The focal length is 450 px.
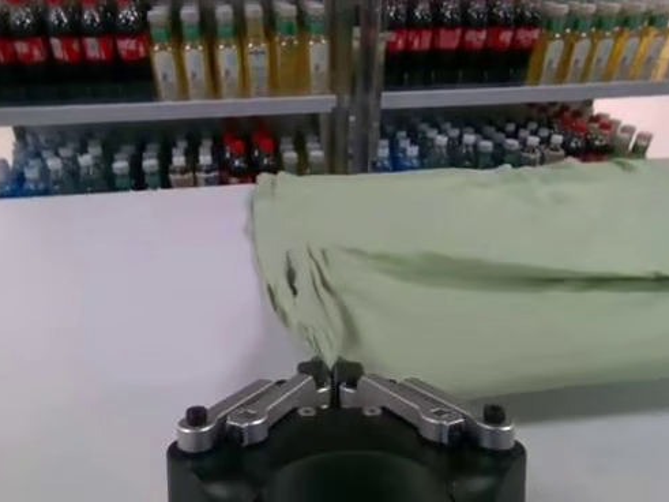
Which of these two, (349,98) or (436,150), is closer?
(349,98)

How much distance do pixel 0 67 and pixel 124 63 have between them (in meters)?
0.260

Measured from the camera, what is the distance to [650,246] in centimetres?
36.3

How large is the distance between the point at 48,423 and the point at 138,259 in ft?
0.476

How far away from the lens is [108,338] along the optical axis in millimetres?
255

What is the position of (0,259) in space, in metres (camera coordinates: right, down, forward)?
(-0.252, 0.007, 0.320)

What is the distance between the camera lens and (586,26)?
3.864 feet

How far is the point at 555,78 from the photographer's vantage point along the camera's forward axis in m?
1.229

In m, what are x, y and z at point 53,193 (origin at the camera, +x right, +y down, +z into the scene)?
(-0.693, -0.143, 1.059)

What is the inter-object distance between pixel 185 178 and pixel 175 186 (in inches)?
1.42

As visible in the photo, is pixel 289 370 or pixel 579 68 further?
pixel 579 68

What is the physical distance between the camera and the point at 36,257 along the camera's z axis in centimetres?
32.4

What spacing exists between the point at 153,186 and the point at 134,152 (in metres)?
0.135

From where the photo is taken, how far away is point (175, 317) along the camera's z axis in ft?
0.901

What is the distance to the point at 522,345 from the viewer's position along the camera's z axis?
0.257 meters

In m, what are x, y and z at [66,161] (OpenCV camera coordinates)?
(-0.657, -0.218, 1.054)

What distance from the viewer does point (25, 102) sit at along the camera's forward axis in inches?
37.85

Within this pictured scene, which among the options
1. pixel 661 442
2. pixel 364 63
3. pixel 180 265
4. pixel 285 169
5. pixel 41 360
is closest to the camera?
pixel 661 442

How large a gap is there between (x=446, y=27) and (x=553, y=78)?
34.1cm

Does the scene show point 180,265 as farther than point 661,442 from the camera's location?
Yes

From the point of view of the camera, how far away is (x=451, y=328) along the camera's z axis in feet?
0.890

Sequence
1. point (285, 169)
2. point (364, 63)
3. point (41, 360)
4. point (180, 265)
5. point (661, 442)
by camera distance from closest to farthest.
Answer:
point (661, 442) → point (41, 360) → point (180, 265) → point (364, 63) → point (285, 169)

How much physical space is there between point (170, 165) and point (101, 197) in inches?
30.45
